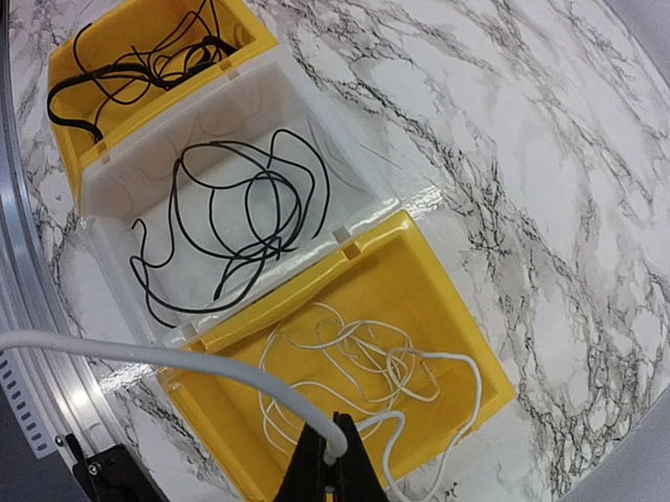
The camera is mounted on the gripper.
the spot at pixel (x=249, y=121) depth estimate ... 23cm
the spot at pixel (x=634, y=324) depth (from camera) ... 25cm
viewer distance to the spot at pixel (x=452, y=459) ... 23cm
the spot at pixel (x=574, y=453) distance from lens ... 23cm
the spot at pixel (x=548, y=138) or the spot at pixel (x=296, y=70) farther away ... The spot at pixel (x=548, y=138)
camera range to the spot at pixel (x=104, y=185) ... 19cm
